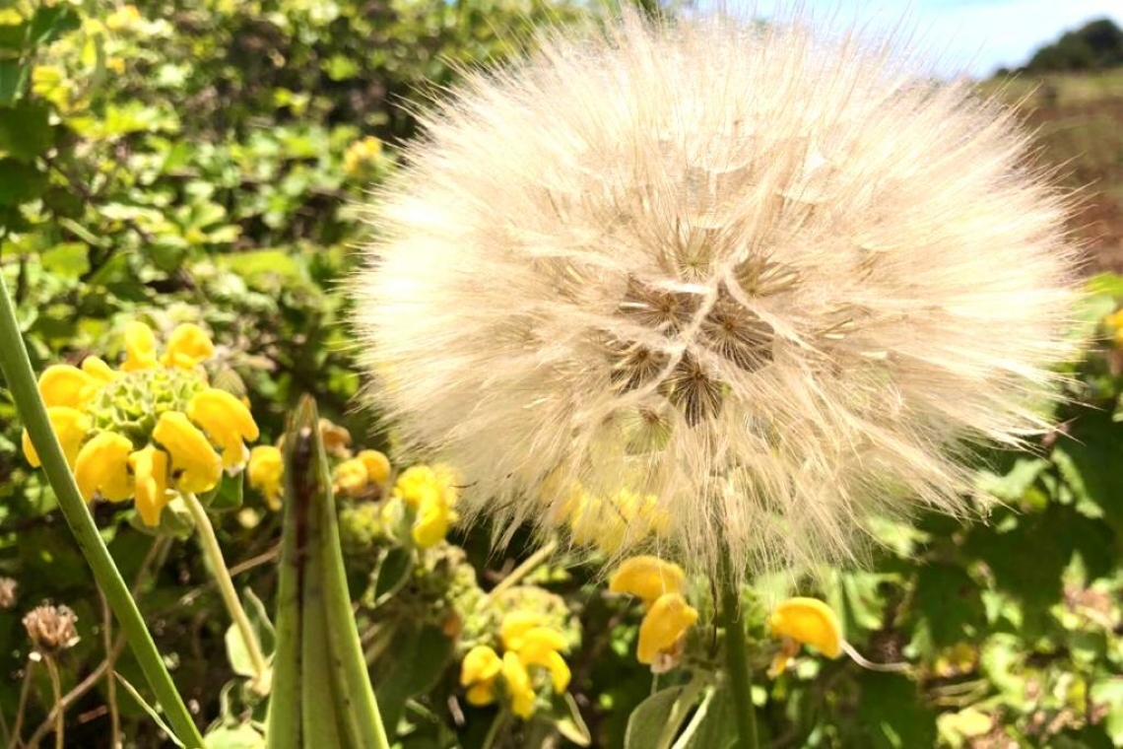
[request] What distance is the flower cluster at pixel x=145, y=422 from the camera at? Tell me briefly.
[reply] About 35.8 centimetres.
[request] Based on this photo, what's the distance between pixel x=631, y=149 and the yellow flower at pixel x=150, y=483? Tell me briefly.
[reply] Roughly 15.9 centimetres.
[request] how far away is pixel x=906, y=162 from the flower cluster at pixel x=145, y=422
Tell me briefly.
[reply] I get 22.3 centimetres.
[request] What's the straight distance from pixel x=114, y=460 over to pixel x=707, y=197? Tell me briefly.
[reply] That's roughly 17.4 centimetres.
